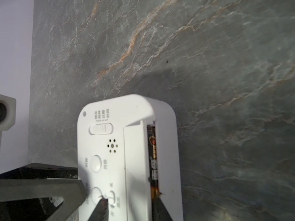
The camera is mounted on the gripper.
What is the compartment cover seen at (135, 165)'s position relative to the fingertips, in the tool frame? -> right: 0.3 centimetres, up: 1.7 centimetres and forward: 1.7 centimetres
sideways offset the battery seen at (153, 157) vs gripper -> right: 1.5 centimetres
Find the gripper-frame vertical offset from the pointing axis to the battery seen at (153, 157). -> up: 2.1 centimetres
